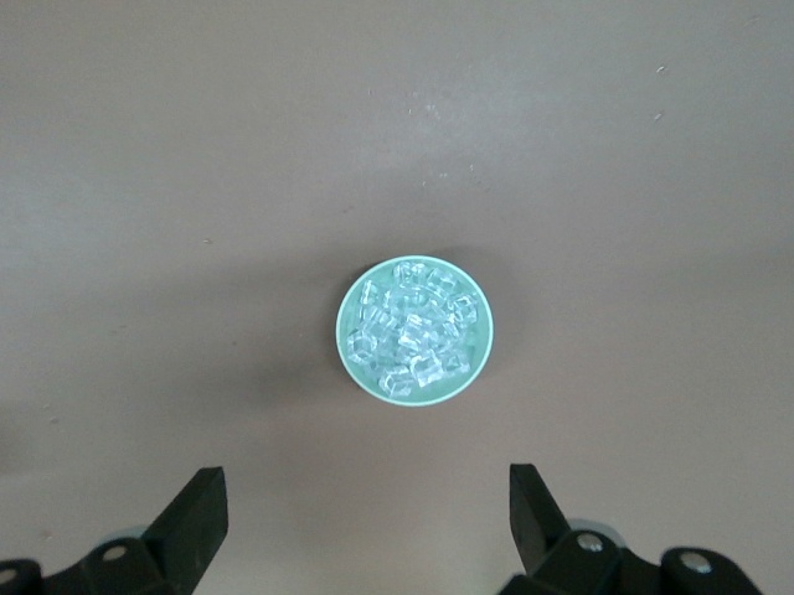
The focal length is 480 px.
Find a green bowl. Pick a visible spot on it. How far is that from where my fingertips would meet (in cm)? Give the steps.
Where the fingertips would meet: pixel (368, 474), depth ≈ 16.4 cm
Green bowl: pixel (439, 391), depth ≈ 42.7 cm
Ahead = object depth − fingertip depth = 42.7 − 16.4 = 26.3 cm
Right of the fingertips ≈ 4.6 cm
Down from the fingertips ≈ 2.2 cm
Total distance = √(ahead² + right² + down²) = √(26.3² + 4.6² + 2.2²) = 26.8 cm
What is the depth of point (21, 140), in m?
0.415
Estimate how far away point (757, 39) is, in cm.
40.3
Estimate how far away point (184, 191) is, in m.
0.427
